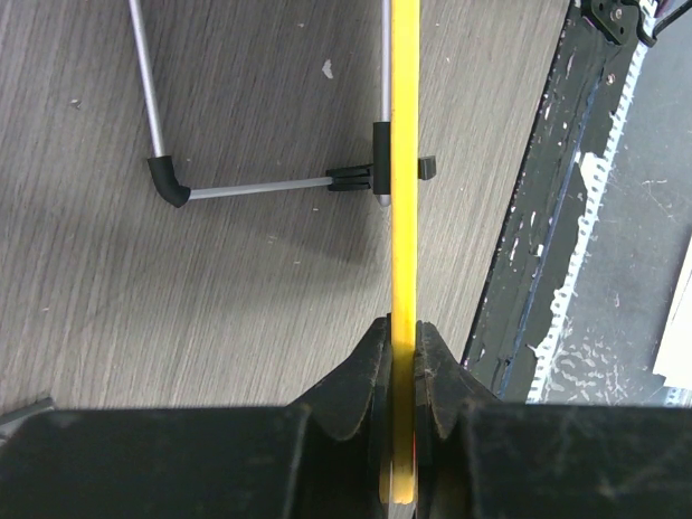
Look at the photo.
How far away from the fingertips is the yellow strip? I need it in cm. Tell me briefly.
The gap between the jaw tips and the yellow strip is about 5.9 centimeters.
